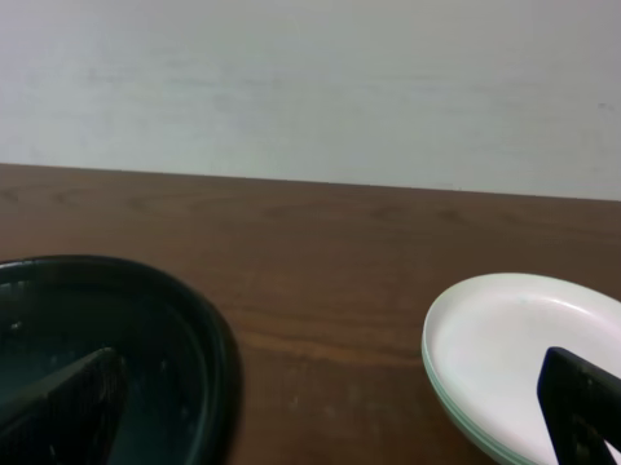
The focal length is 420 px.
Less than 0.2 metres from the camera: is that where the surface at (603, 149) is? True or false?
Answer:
false
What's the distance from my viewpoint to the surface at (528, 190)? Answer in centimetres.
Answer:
The depth is 59.0 centimetres.
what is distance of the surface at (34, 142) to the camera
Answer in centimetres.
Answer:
The surface at (34, 142) sits about 67.2 centimetres away.
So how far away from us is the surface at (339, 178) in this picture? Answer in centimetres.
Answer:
About 62.7 centimetres.
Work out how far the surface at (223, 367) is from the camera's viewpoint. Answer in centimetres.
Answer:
Estimated at 30.2 centimetres.
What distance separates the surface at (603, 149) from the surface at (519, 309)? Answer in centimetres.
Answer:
It's about 34.1 centimetres.
